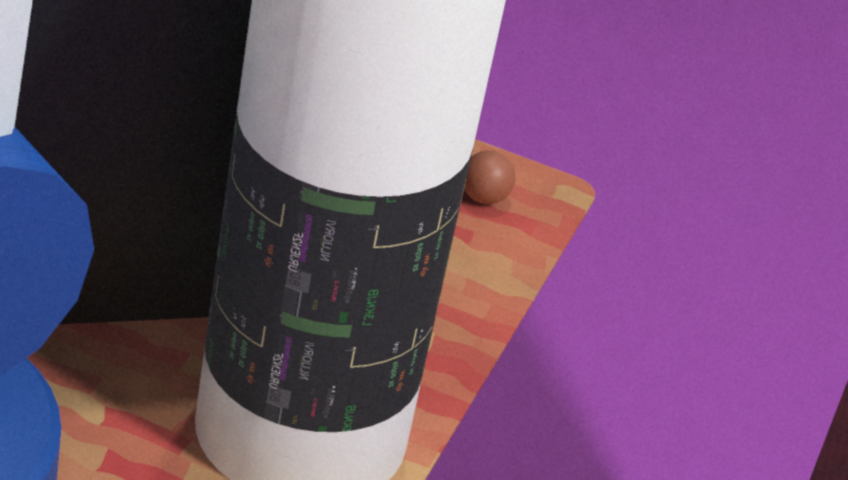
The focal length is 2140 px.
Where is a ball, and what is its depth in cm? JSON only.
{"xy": [489, 177], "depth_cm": 101.0}
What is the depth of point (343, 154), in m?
0.74
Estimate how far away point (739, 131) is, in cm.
252.2
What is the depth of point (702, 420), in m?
2.10
